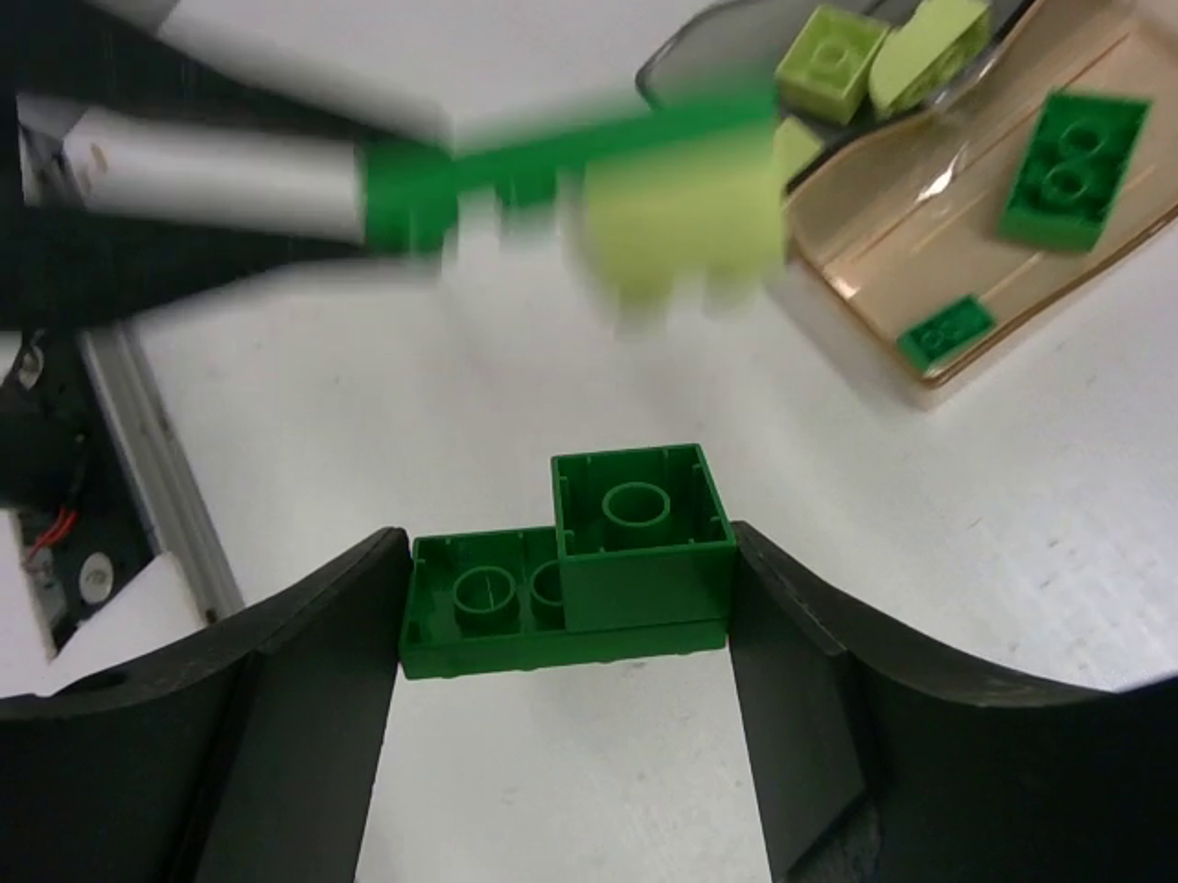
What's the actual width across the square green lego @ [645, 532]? 31 mm.
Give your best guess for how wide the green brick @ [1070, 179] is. 31 mm.
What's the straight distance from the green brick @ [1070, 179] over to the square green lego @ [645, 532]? 221 mm.
